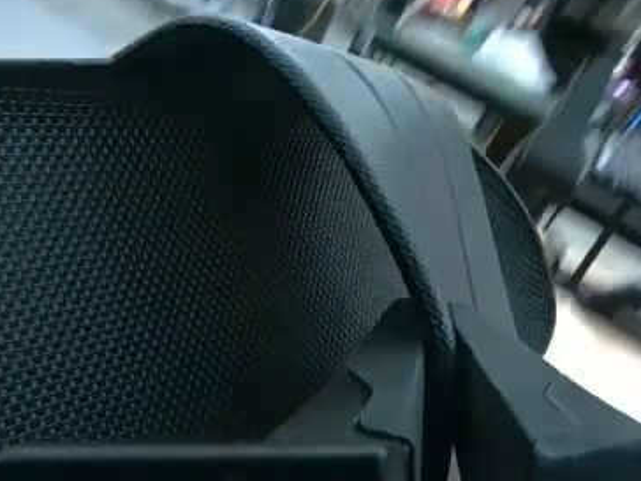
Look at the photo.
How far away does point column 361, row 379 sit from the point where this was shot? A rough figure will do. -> Its depth is about 7 cm.
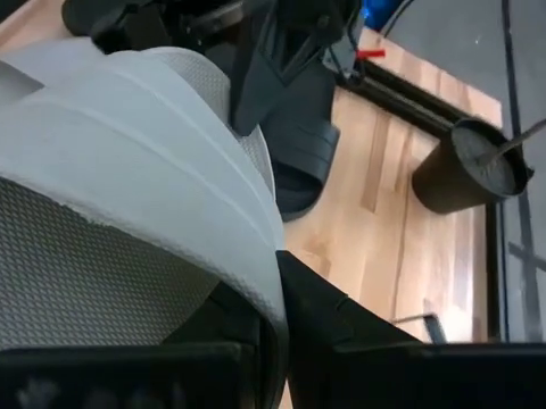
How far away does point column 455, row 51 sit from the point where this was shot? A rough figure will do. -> Its depth is about 252 cm.
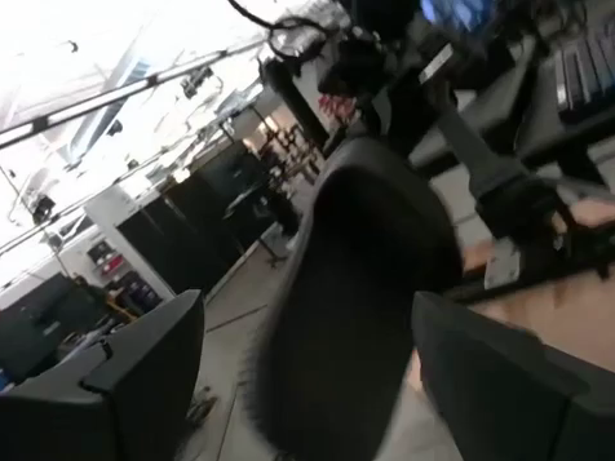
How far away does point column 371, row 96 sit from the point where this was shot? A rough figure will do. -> Its depth is about 40 cm.
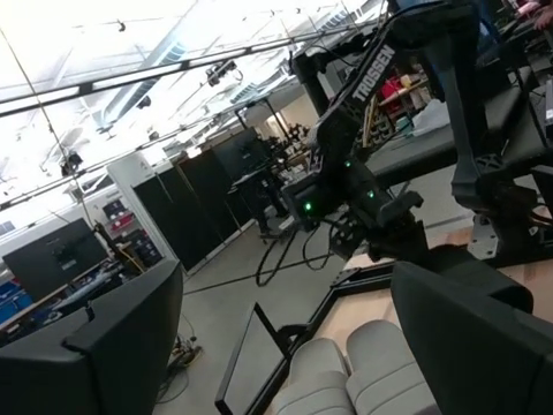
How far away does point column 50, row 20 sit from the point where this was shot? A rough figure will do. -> Its depth is about 305 cm.
